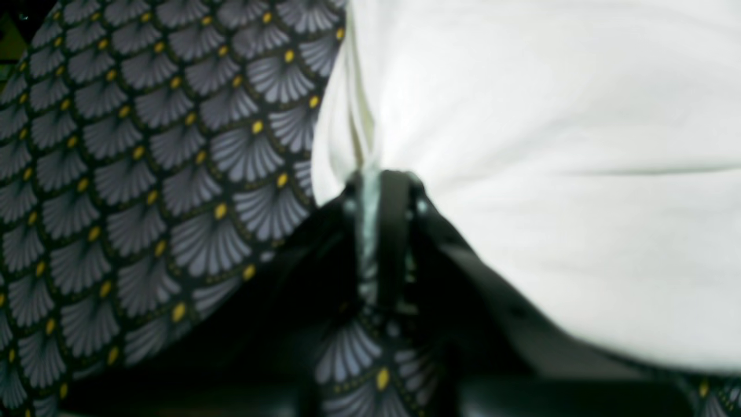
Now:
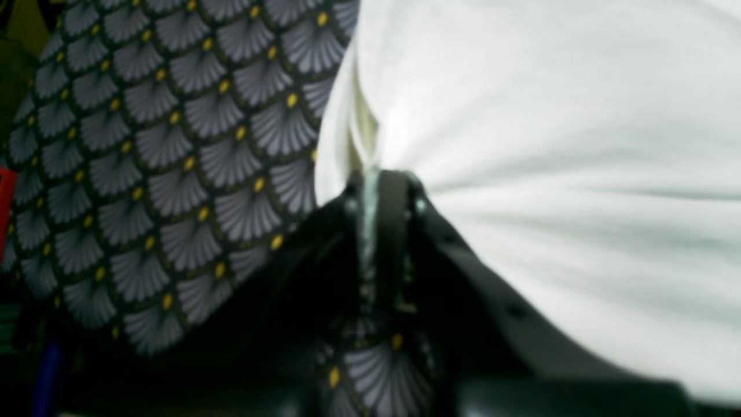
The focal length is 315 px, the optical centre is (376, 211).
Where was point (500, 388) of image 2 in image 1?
on the gripper
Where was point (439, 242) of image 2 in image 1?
on the gripper
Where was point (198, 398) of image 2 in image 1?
on the gripper
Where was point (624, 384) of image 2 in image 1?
on the gripper
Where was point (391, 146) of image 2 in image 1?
moved
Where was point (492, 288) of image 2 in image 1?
on the gripper
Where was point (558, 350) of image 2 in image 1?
on the gripper
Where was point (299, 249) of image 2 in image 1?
on the gripper
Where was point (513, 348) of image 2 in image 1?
on the gripper
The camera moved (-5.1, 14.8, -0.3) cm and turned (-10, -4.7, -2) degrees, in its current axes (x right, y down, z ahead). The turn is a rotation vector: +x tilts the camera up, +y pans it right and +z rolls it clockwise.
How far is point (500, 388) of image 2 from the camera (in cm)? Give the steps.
Match in image 1: it moves with the camera, so can't triangulate
Depth ≈ 4.0 cm
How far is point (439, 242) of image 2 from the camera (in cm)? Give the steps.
Match in image 1: it moves with the camera, so can't triangulate
Depth ≈ 8.4 cm
